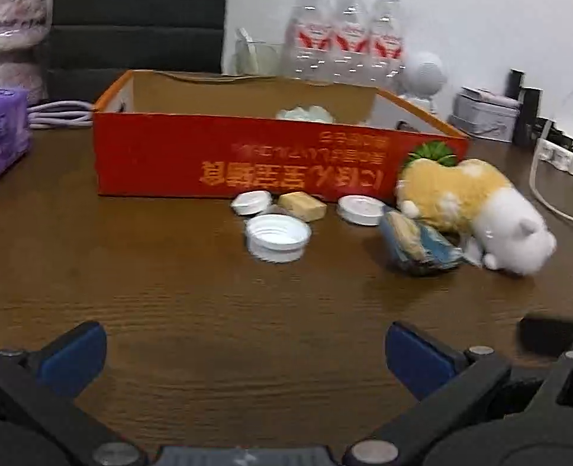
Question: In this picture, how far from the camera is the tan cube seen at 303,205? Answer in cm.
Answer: 35.0 cm.

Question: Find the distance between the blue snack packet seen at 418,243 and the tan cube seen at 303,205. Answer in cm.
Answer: 10.1 cm.

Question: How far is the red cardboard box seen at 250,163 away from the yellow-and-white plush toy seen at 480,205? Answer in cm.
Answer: 19.0 cm.

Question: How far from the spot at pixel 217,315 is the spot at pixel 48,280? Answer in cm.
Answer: 10.5 cm.

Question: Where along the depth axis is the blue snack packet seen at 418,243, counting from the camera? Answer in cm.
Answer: 28.9 cm.

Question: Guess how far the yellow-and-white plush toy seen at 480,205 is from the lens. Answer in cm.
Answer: 33.3 cm.

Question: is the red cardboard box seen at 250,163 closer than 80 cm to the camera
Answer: Yes.

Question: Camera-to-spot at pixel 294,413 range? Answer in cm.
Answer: 18.5 cm.

